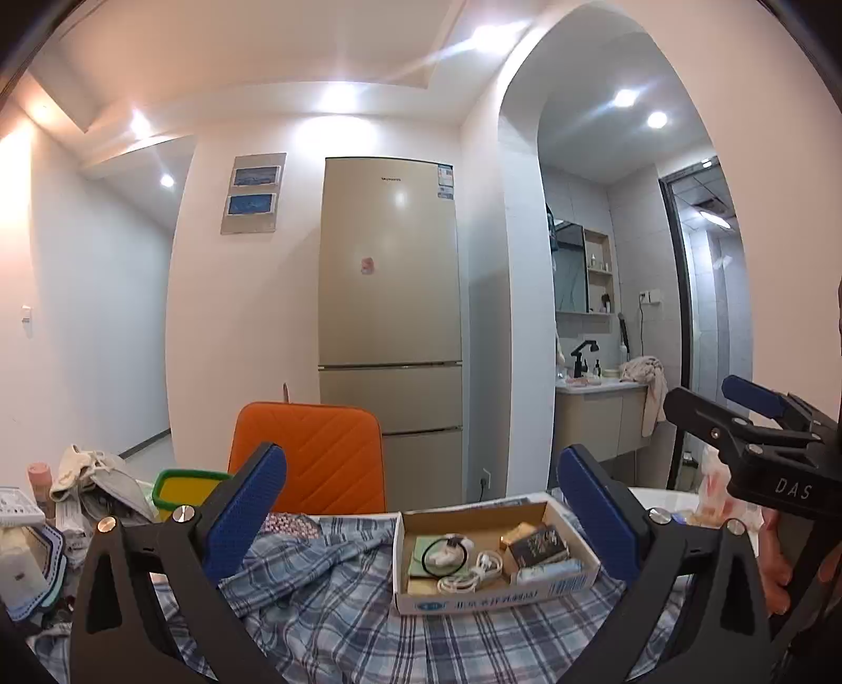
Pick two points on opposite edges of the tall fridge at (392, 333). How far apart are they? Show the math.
Actual span ≈ 50.7 cm
Edges: (319, 334), (460, 333)
Span in pixels = √((460 − 319)² + (334 − 333)²) = 141 px
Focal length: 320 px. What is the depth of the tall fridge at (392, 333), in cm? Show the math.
Distance = focal length × actual span ÷ span in pixels = 320 × 50.7 ÷ 141 = 115.1 cm
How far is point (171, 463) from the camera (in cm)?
216.5
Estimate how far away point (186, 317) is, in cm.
137.5
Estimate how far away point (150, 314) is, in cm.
244.8
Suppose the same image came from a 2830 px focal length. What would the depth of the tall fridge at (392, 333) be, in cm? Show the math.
Distance = focal length × actual span ÷ span in pixels = 2830 × 50.7 ÷ 141 = 1017.6 cm
